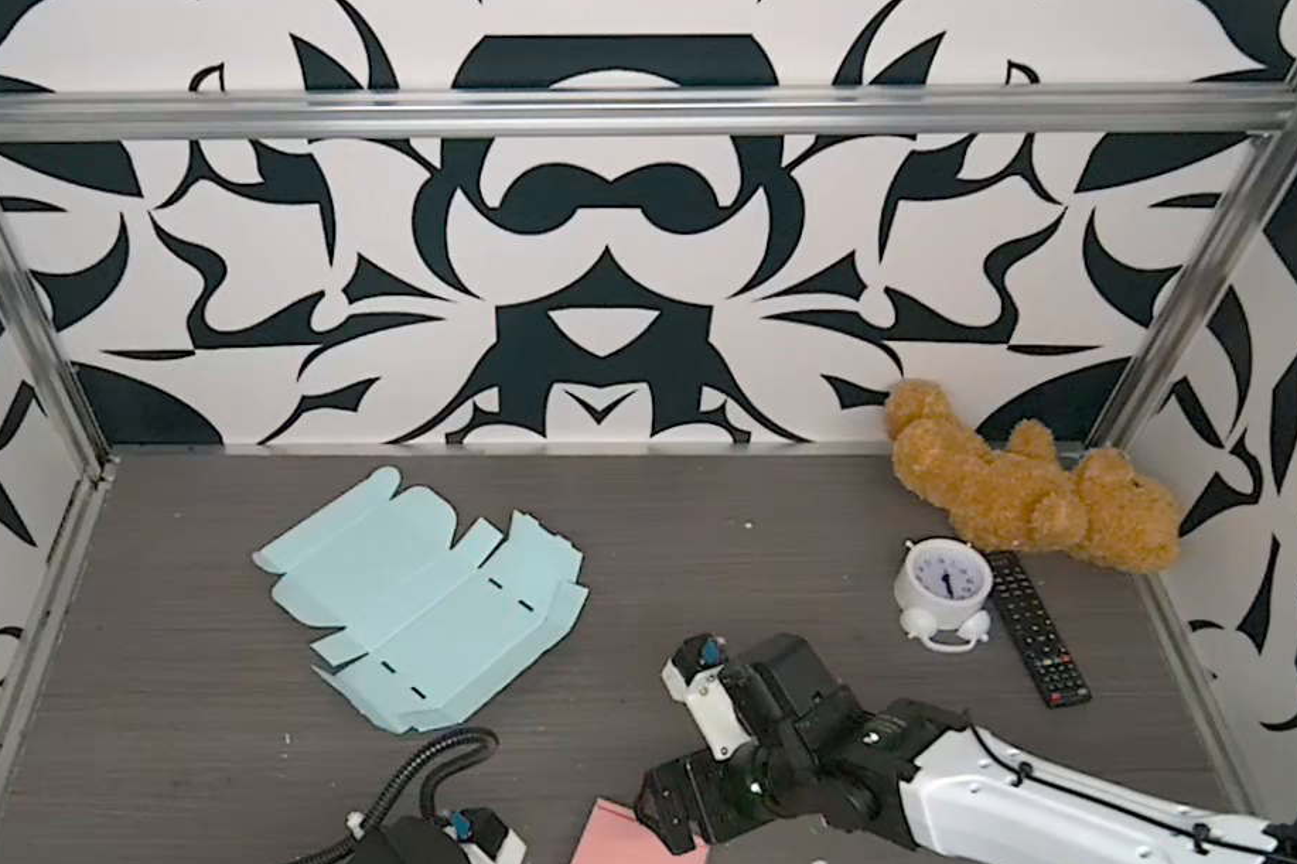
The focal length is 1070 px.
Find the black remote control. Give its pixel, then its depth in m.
(1060, 680), 1.038 m
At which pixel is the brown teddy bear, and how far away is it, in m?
(1021, 491), 1.088 m
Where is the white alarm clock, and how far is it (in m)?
(944, 583), 1.090 m
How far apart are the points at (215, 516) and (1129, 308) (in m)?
1.022
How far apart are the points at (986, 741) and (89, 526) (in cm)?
98.7
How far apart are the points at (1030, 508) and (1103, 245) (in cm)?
28.4
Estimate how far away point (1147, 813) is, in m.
0.522
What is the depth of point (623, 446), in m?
1.280
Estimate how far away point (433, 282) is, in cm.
112.6
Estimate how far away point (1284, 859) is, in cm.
48.5
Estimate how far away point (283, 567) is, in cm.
112.9
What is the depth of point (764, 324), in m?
1.166
